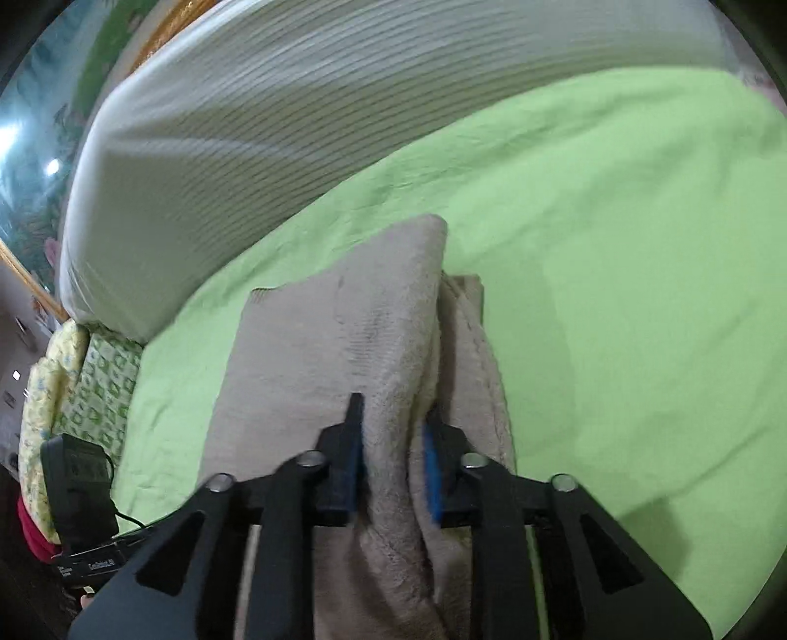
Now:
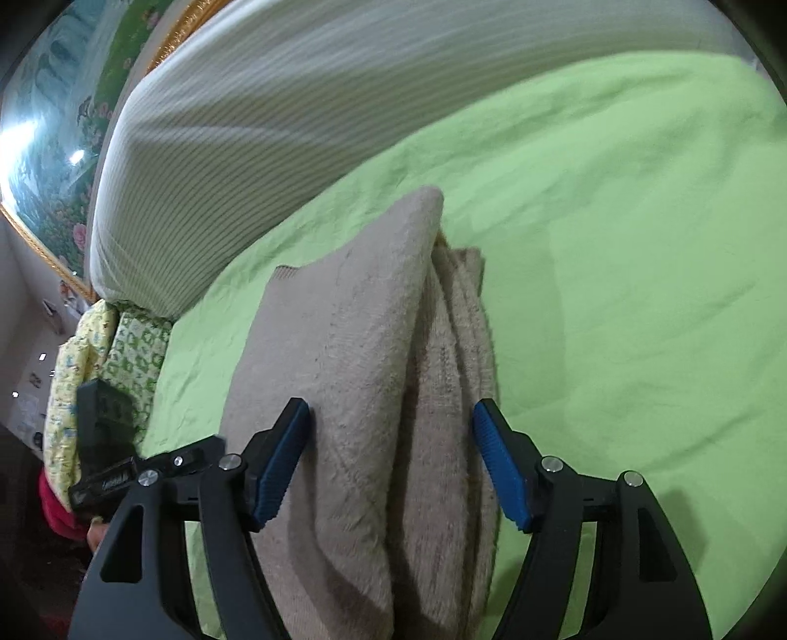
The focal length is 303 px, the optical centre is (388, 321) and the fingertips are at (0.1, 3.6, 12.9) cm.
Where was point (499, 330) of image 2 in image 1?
[505, 363]
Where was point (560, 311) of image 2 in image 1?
[569, 342]
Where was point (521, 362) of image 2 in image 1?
[530, 399]
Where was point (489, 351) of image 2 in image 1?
[498, 384]
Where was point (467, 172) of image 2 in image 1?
[456, 191]
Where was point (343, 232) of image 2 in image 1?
[324, 254]
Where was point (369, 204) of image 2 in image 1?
[351, 225]
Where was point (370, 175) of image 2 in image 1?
[351, 193]
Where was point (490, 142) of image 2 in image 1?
[480, 159]
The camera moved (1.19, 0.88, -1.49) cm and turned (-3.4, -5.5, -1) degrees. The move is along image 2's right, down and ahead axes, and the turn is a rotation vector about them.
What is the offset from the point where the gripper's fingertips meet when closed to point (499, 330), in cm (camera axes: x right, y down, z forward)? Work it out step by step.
Match in image 1: (505, 363)
Lens distortion: small
Corrected for the turn = (505, 363) rotated by (3.4, 5.5, 1) degrees = (538, 349)
Disparity in x = 538 − 499 = 39 px
Pixels from centre = 538 − 388 = 150 px
Depth = (focal length × move right − pixels from centre × move ahead) ÷ disparity = (303 × 1.19 − 150 × (-1.49)) ÷ 39 = (360.57 − (-223.5)) ÷ 39 = 584.07 ÷ 39 = 15.0 cm
Right of the camera ≈ 5.8 cm
Down from the camera ≈ 0.5 cm
From the fingertips = (right, down, depth) − fingertips = (5.8, 0.5, 15.0) − (0.1, 3.6, 12.9) = (5.7, -3.1, 2.1) cm
Between the fingers? no
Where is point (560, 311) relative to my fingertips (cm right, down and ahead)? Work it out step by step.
Match in image 1: (569, 342)
Lens distortion: too large to triangulate
Depth ≈ 13.3 cm
Right of the camera ≈ 8.6 cm
Down from the camera ≈ -0.5 cm
From the fingertips = (right, down, depth) − fingertips = (8.6, -0.5, 13.3) − (0.1, 3.6, 12.9) = (8.5, -4.1, 0.4) cm
Between the fingers? no
